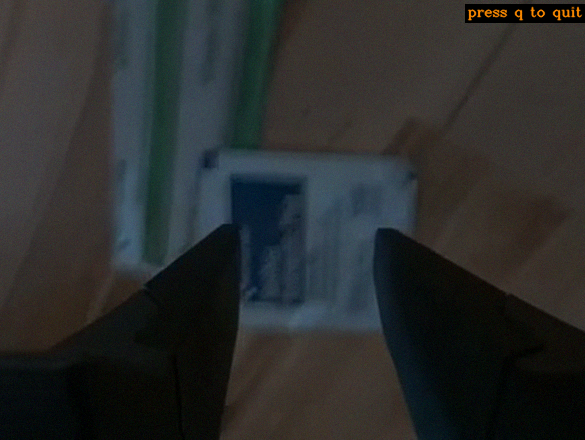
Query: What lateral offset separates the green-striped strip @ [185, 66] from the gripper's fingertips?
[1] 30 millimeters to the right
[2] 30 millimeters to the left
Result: [2] 30 millimeters to the left
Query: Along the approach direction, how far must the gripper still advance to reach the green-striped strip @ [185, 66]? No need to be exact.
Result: 19 millimeters
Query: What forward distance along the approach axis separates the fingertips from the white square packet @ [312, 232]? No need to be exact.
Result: 16 millimeters
